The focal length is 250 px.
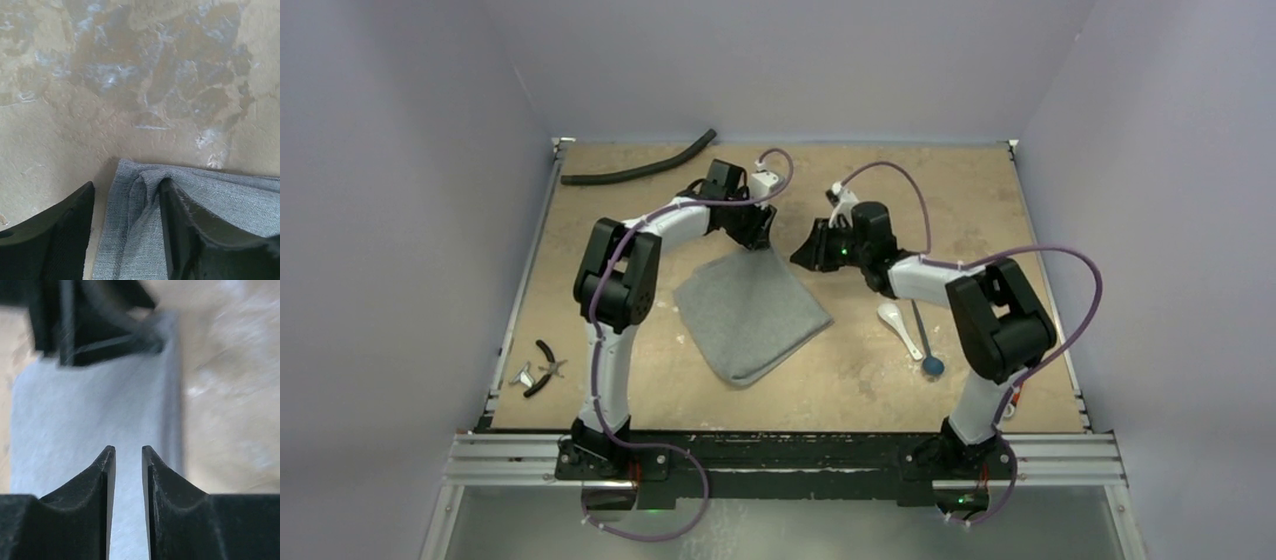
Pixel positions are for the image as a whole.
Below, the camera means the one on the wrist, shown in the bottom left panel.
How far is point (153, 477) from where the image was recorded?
96 mm

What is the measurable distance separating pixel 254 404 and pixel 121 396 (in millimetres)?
120

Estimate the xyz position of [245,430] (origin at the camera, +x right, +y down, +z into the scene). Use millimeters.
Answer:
(75, 8, 183)

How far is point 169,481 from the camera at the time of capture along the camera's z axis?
91 millimetres

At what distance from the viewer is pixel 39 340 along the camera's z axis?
0.167 m

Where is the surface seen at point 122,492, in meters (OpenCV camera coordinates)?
(-0.017, 0.068, 0.237)

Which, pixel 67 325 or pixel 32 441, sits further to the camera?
pixel 32 441

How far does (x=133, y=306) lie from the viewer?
0.222 metres

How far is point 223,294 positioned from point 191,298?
0.090 ft

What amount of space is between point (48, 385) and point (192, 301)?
0.638 feet

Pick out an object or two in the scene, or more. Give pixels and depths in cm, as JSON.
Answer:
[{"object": "napkin", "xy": [71, 414], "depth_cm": 28.5}]

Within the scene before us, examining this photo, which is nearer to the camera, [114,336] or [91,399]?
[114,336]

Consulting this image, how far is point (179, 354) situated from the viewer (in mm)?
217

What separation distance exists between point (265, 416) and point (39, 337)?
16.1cm

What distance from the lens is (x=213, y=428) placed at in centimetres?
19.6

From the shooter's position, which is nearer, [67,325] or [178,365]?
[67,325]

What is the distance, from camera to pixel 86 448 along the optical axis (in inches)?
10.52

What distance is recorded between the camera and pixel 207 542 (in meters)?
0.039
